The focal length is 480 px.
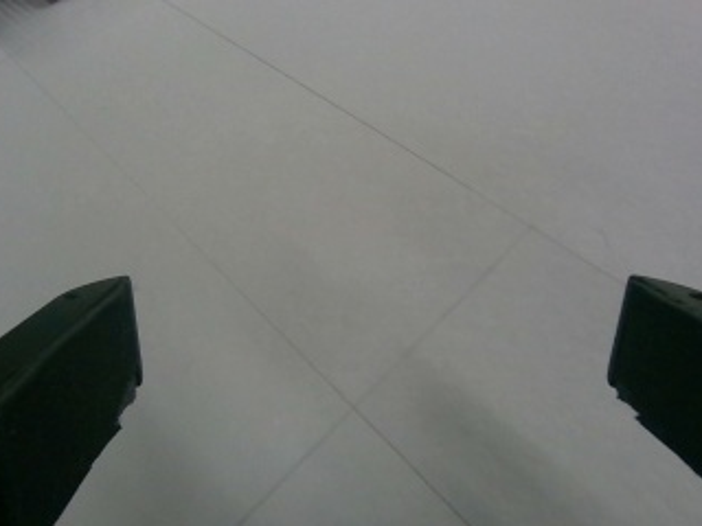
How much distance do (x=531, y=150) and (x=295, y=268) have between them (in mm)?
106

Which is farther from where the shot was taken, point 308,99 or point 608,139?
point 308,99

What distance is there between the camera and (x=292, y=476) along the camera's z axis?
5.64 inches

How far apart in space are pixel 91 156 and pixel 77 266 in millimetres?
63

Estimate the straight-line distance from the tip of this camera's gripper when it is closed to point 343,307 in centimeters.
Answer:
5.7

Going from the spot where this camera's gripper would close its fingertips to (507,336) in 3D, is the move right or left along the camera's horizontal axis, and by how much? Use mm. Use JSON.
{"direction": "right", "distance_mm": 48}

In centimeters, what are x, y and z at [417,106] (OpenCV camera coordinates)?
(3.0, -7.0, 21.5)

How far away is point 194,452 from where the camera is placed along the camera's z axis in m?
0.150

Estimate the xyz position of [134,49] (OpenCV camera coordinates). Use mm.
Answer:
(-124, -123, 266)

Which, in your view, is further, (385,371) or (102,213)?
(102,213)

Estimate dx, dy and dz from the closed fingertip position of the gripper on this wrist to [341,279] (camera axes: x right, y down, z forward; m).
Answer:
(-0.007, -0.002, 0.062)

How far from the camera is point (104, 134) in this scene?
23.1cm

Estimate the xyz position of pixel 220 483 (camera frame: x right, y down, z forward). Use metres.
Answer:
(-0.040, 0.068, 0.144)

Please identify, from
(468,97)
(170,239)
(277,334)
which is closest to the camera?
(277,334)

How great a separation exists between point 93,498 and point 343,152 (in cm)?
15.8

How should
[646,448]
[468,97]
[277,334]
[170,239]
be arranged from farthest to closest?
[468,97] > [170,239] > [277,334] > [646,448]

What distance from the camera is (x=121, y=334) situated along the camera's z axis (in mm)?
82

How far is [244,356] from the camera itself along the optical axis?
0.165m

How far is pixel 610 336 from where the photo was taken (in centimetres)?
15.5

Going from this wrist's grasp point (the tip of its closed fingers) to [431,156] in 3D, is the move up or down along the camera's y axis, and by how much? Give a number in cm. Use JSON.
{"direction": "up", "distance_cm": 5.3}

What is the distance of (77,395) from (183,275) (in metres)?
0.120

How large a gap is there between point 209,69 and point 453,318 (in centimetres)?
18.4

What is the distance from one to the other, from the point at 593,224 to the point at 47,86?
285 millimetres

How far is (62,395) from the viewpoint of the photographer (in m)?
0.064

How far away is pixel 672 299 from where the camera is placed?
0.080 m

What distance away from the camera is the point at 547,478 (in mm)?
137

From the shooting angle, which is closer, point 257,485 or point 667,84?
point 257,485
